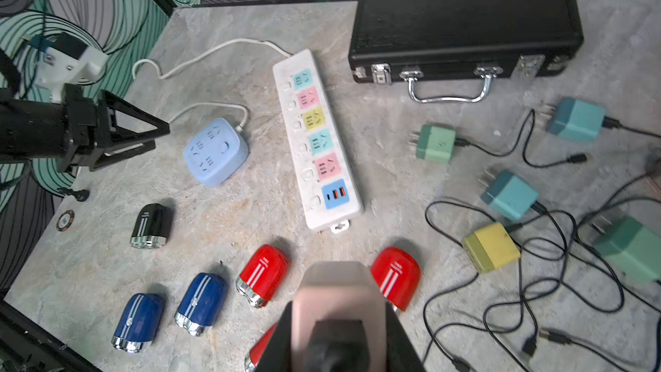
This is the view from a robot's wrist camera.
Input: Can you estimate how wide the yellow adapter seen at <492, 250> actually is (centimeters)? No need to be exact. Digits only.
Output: 5
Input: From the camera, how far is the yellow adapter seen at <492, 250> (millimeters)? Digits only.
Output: 292
